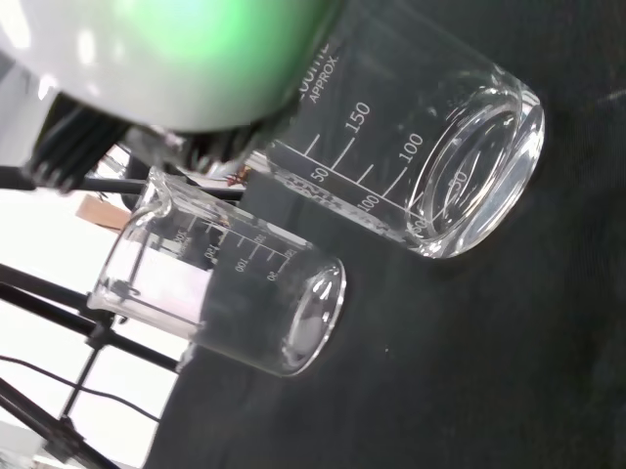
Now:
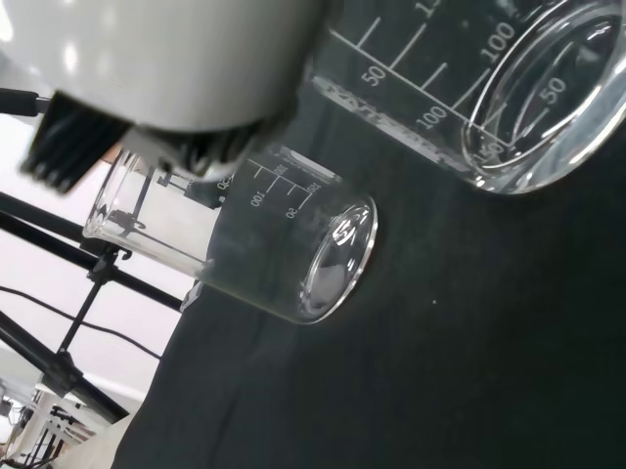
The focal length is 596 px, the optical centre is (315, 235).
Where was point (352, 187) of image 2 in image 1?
[322, 252]
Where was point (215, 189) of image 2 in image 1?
[204, 256]
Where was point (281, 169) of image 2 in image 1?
[260, 238]
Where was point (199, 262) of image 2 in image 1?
[192, 325]
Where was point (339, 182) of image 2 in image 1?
[311, 248]
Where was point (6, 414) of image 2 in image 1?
out of view
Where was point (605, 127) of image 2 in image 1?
[503, 205]
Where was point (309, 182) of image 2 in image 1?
[286, 248]
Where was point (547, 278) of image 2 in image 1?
[466, 327]
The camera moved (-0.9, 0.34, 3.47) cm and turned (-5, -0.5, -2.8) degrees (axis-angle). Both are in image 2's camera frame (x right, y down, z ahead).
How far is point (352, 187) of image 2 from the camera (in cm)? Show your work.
In image 1: (322, 252)
Lens distortion: small
Without the rotation = (322, 252) rotated by (5, 0.5, 2.8) degrees = (328, 200)
Shift in x = 328 − 352 = -24 px
Pixels from centre = 328 − 315 = 13 px
Depth = (focal length × move right − pixels from centre × move ahead) ÷ shift = (596 × (-0.9) − 13 × 3.47) ÷ (-24) = (-536.4 − 45.11) ÷ (-24) = -581.51 ÷ (-24) = 24.2 cm
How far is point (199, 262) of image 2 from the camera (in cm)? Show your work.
In image 1: (192, 325)
Lens distortion: small
Without the rotation = (192, 325) rotated by (5, 0.5, 2.8) degrees = (196, 266)
Shift in y = 266 − 262 = 4 px, too small to triangulate
Depth ≈ 23.0 cm
